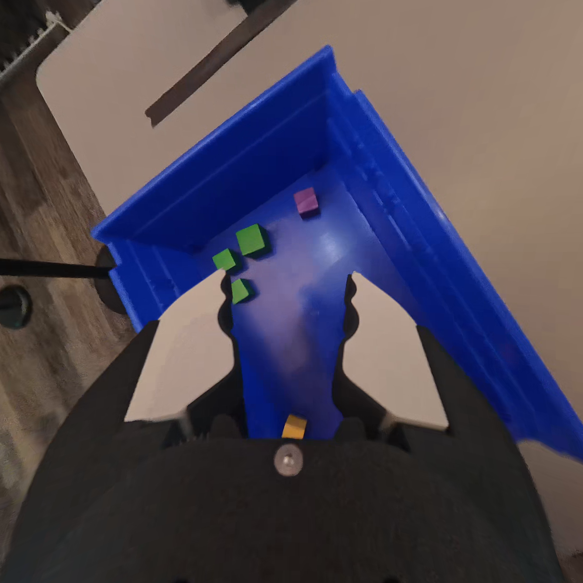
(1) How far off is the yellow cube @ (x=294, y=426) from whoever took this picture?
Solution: About 9.5 in from the camera.
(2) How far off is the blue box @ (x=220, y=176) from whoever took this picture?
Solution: About 7.9 in from the camera.
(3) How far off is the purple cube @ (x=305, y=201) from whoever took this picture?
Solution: About 9.2 in from the camera.
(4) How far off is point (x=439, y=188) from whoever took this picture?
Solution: About 9.1 in from the camera.
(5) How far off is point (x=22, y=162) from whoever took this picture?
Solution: About 51.9 in from the camera.
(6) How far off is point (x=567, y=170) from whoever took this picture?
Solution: About 8.3 in from the camera.
